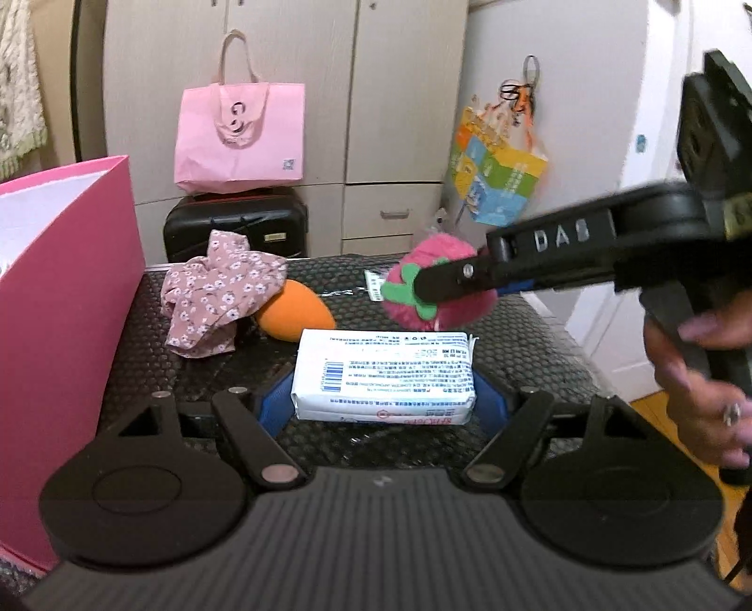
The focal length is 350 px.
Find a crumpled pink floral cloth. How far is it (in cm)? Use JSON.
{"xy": [221, 292], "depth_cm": 19.6}
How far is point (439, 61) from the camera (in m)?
0.893
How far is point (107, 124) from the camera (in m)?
0.653
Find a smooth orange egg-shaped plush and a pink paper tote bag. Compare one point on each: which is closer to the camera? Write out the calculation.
Smooth orange egg-shaped plush: pixel (294, 310), depth ≈ 21.6 cm
Pink paper tote bag: pixel (240, 137), depth ≈ 72.7 cm
Comparison: 21.6 < 72.7
Answer: smooth orange egg-shaped plush
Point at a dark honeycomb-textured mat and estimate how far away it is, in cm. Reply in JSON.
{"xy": [517, 348], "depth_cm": 25.1}
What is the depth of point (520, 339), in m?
0.263
